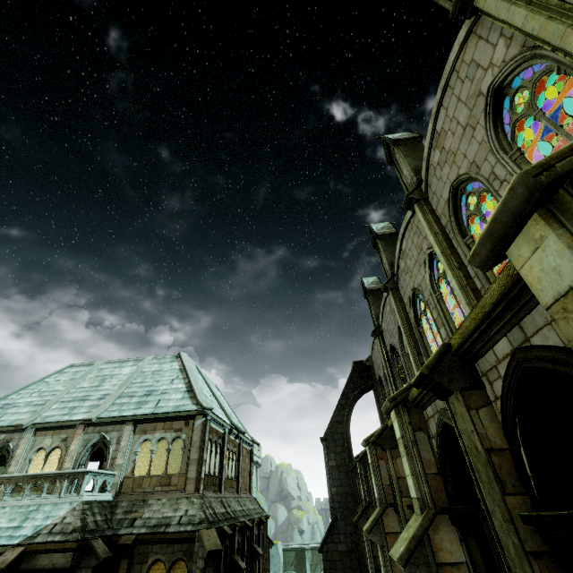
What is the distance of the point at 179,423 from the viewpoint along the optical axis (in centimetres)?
1720

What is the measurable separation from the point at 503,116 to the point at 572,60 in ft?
8.43

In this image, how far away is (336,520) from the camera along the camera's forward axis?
19469mm

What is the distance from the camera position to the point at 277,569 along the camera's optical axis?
32.7 metres

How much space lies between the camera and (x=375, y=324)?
21.9 meters

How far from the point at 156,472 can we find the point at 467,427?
31.9 m

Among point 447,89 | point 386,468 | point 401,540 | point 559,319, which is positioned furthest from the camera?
point 386,468

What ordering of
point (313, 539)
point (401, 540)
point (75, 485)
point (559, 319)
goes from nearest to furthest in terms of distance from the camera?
1. point (559, 319)
2. point (401, 540)
3. point (75, 485)
4. point (313, 539)

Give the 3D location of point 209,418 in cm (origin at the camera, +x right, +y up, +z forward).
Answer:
(-470, -811, 1759)

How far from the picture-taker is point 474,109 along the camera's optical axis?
798 centimetres

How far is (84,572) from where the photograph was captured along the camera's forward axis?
1150cm

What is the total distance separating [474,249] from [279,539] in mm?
85732

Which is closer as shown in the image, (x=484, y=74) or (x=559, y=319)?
(x=559, y=319)

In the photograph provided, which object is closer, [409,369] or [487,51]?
[487,51]

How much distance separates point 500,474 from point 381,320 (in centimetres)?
1747

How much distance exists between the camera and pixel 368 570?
17.3 metres

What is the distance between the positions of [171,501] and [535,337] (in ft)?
58.0

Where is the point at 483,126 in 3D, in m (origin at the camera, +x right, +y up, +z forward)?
(5.30, 4.29, 7.69)

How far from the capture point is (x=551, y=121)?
593 centimetres

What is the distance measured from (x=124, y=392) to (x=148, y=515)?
8.53 metres

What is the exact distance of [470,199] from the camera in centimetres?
1105

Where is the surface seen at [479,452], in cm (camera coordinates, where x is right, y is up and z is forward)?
(250, -215, 371)

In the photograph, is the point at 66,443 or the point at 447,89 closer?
the point at 447,89
